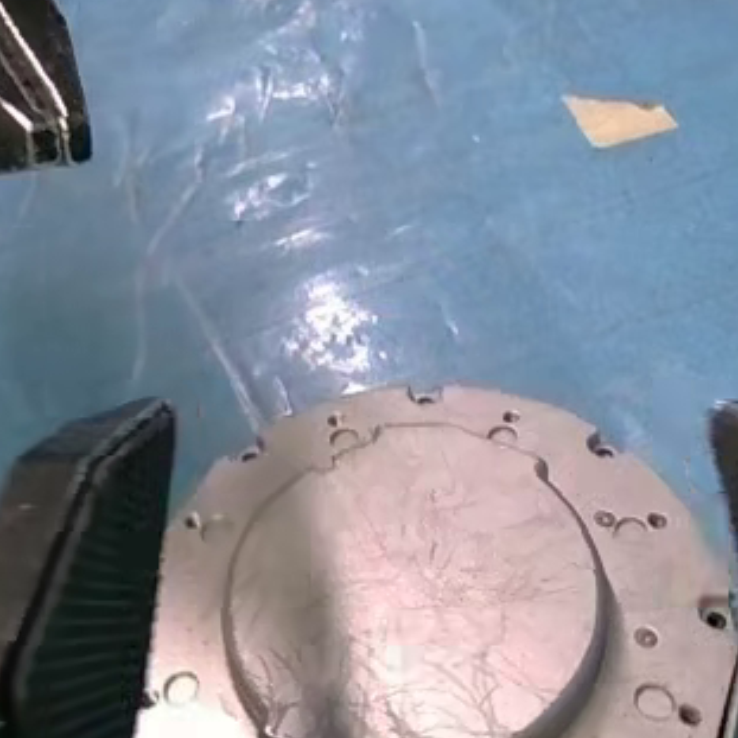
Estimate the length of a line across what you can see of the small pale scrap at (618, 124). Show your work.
Real size ~ 2.8 cm
Edge pixels: (575, 120), (675, 130)
Size in pixels = sqrt((675 - 575)**2 + (130 - 120)**2) = 100 px
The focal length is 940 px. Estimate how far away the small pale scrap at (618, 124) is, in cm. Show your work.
Depth = focal length * real size / size in pixels = 940 * 2.8 / 100 = 26.3 cm
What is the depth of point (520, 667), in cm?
12.6
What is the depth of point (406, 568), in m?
0.140
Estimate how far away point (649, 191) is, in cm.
24.7
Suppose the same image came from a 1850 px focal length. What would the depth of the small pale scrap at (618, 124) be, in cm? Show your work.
Depth = focal length * real size / size in pixels = 1850 * 2.8 / 100 = 51.8 cm
